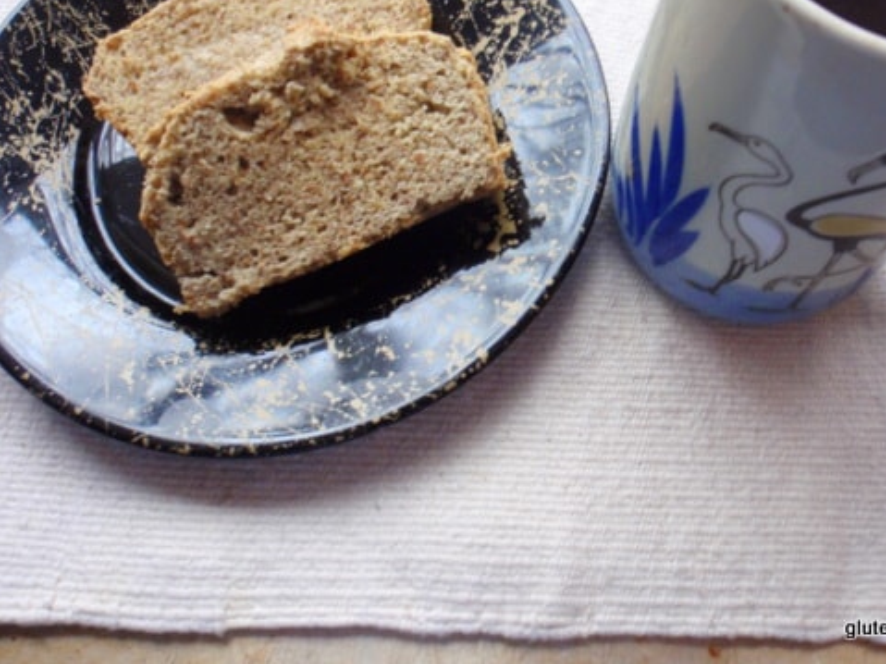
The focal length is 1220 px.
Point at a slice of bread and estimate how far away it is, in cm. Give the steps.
Position in the image: (315, 159)
Endpoints: (148, 230), (481, 86)
Apparent size = √((481 - 148)² + (230 - 86)²) = 363 px
Actual size ≈ 9.0 cm
Distance from the camera = focal length · actual size / apparent size = 1220 · 9.0 / 363 = 30.2 cm
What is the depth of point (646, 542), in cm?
28.9
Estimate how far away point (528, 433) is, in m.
0.298
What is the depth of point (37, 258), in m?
0.298
